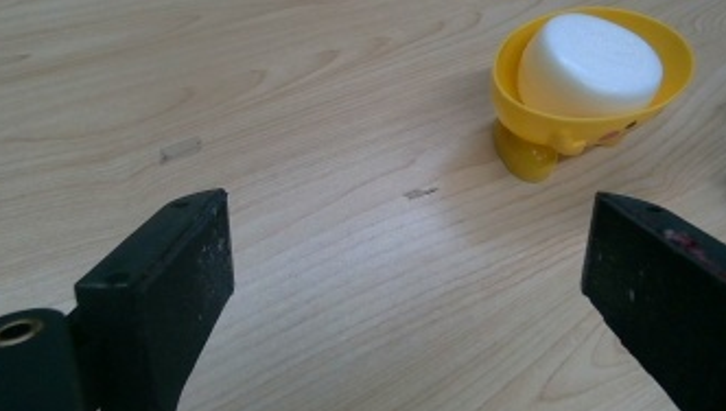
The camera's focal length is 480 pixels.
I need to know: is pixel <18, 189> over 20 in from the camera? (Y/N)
N
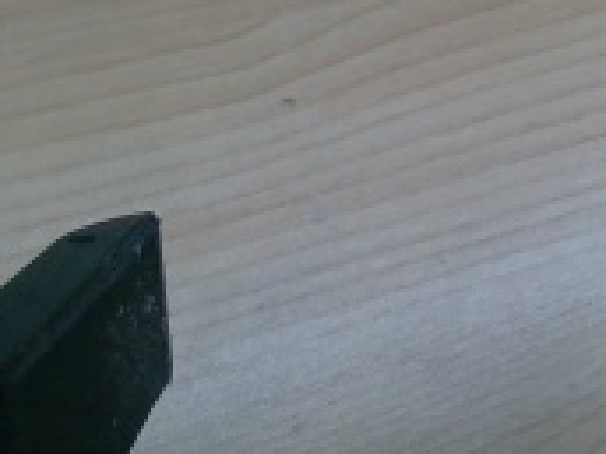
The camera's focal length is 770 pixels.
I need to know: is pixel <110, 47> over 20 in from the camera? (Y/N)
N
